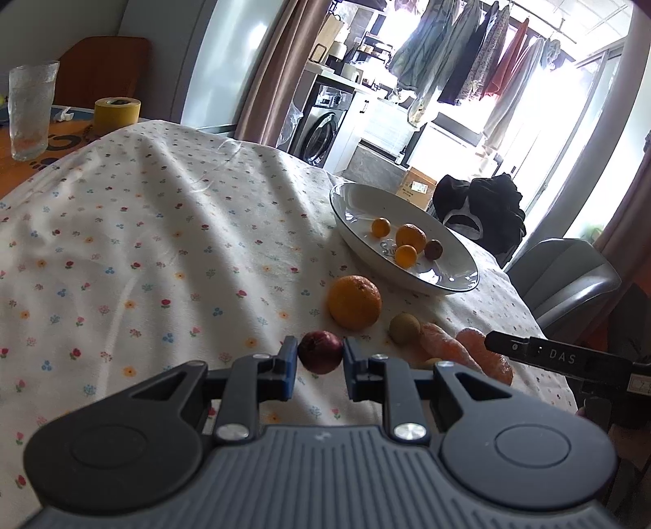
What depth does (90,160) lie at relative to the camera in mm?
254

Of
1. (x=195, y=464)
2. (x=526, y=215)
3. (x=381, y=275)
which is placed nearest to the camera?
(x=195, y=464)

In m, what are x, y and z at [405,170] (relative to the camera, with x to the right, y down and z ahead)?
(0.752, -0.897, 2.513)

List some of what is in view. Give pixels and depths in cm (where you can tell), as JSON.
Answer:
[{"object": "drinking glass", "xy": [31, 110]}, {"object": "dark red round fruit", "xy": [320, 352], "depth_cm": 12.8}, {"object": "small yellow-green fruit", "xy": [404, 328], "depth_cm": 23.2}, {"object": "flowered cloth", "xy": [143, 244], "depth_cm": 21.1}, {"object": "bowl", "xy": [354, 195], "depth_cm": 37.8}]

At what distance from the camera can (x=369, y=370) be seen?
102mm

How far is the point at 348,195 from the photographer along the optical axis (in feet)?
1.203

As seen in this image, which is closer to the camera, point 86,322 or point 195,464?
point 195,464

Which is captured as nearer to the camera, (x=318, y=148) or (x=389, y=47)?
(x=318, y=148)

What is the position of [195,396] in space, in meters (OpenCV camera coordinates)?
(-0.035, 0.036, 0.076)

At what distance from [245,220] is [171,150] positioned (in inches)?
7.23

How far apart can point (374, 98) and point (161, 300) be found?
103.74 inches

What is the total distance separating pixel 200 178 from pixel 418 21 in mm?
2106

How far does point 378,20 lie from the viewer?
6.775ft

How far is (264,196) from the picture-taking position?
1.146 ft

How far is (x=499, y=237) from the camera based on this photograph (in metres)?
1.069

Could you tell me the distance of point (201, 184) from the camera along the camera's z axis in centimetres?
31.6

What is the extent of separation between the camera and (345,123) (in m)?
2.046

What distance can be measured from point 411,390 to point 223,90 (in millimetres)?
1110
